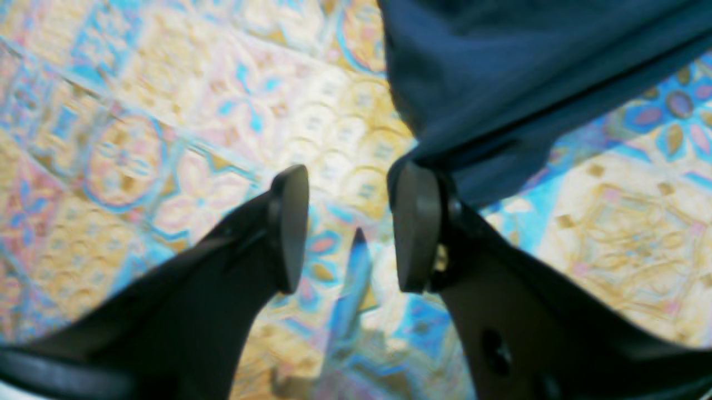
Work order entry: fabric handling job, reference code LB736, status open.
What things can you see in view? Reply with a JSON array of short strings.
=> ["dark blue cloth", "patterned tile-like surface", "black gripper fingers"]
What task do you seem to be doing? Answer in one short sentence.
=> I seem to be handling a dark blue piece of cloth on a patterned surface.
Which one's further back, the table at x=167, y=111 or the spot at pixel x=517, y=236? Tell me briefly.
=> The table at x=167, y=111 is the farther one.
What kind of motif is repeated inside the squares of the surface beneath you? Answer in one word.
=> Floral
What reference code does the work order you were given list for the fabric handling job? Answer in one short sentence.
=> The reference code is LB736.
